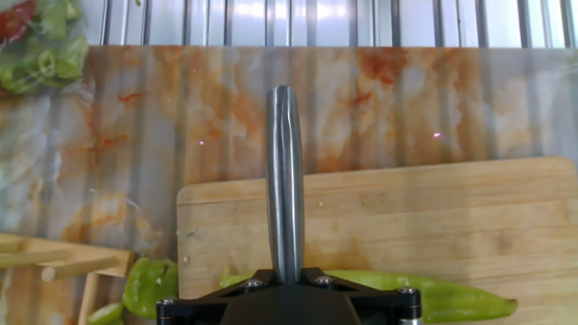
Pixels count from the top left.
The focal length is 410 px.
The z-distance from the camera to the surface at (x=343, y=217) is 345 millimetres.
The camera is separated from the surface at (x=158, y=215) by 368 millimetres.
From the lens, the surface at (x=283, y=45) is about 392 millimetres away.
